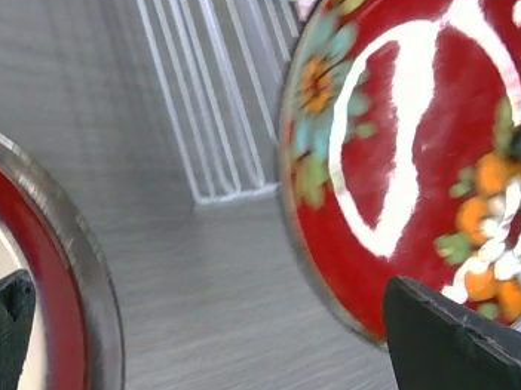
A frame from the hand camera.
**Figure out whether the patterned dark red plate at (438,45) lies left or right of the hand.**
The patterned dark red plate at (438,45) lies to the gripper's right.

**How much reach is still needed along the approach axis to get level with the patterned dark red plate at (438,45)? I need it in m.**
Ignoring sideways offset, the patterned dark red plate at (438,45) is ahead of the fingertips along the tool axis by 0.109 meters.

